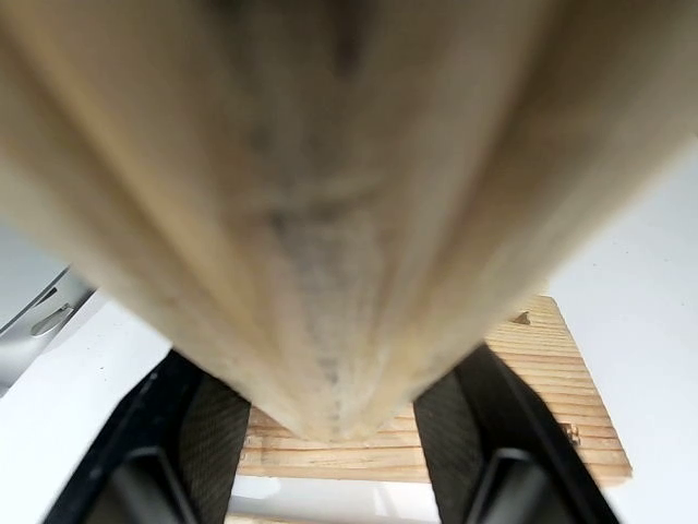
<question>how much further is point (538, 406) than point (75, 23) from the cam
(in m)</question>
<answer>0.022m.</answer>
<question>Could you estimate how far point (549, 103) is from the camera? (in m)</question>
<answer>0.045m.</answer>
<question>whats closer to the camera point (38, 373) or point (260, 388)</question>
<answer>Point (260, 388).</answer>
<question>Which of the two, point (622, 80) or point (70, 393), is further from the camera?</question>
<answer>Point (70, 393).</answer>
